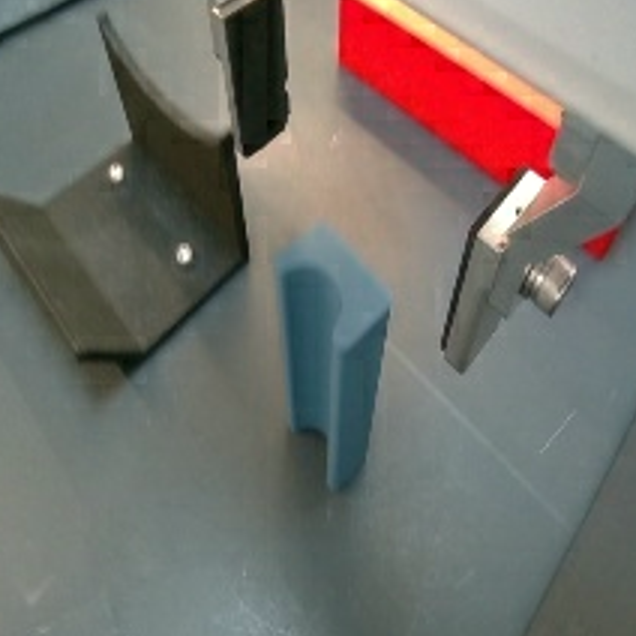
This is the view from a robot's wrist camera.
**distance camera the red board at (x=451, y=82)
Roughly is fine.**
0.31 m

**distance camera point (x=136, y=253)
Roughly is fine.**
0.29 m

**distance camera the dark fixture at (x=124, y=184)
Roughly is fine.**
0.31 m

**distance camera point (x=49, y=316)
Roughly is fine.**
0.23 m

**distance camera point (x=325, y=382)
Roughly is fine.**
0.21 m

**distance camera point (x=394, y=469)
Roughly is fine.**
0.24 m

